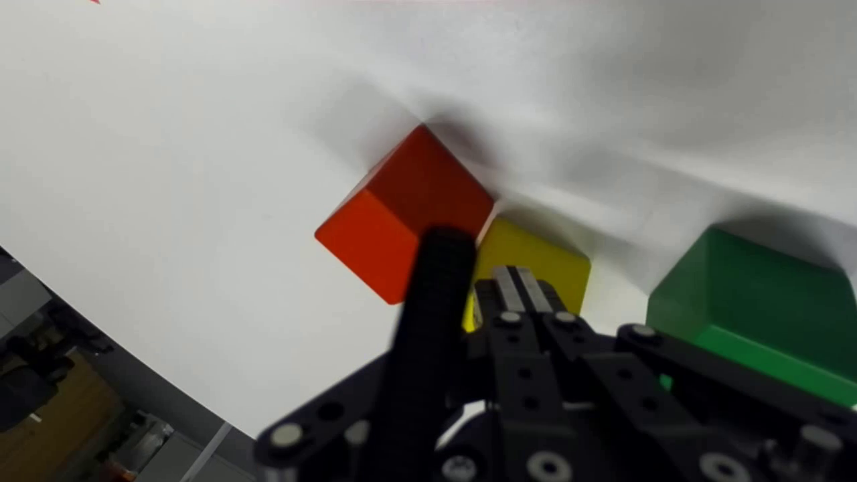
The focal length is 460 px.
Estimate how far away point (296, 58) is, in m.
0.21
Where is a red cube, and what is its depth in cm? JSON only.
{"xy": [409, 207], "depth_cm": 18.1}
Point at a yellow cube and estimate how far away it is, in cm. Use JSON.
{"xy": [546, 256], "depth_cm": 21.0}
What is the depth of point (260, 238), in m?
0.33
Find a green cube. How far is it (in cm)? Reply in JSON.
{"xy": [763, 310], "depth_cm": 15.1}
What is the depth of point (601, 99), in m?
0.16
